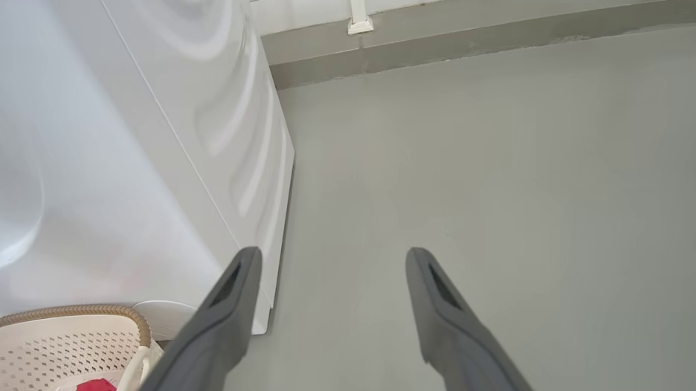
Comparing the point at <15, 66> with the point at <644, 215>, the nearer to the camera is the point at <15, 66>.
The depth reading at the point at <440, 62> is 107 cm.
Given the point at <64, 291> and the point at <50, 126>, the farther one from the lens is the point at <64, 291>.
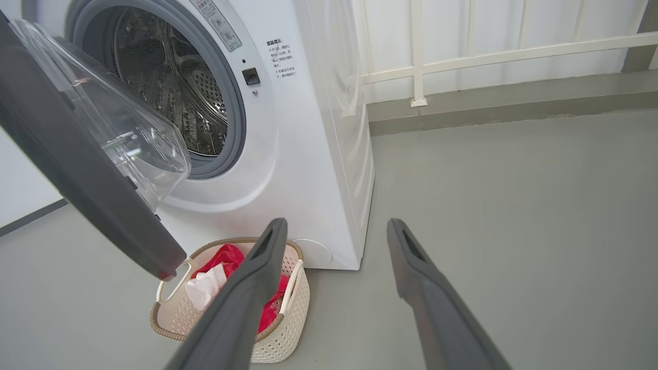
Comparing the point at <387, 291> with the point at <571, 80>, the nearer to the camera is the point at <387, 291>.
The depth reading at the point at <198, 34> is 36 cm.
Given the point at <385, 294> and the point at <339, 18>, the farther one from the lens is the point at <385, 294>.
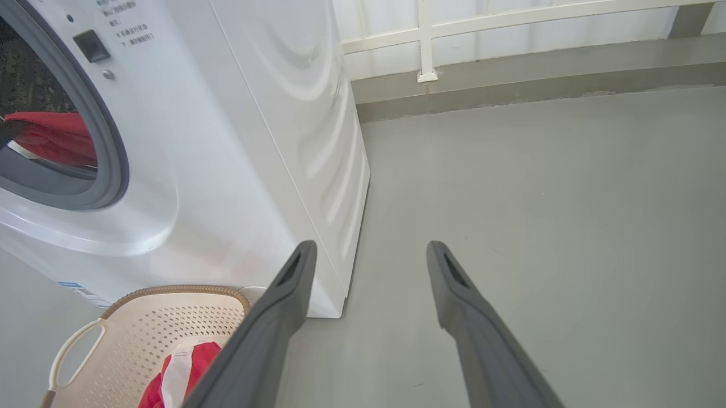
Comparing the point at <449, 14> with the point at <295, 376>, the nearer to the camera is the point at <295, 376>.
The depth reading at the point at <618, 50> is 93 cm.
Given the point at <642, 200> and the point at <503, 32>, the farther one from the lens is the point at <503, 32>.
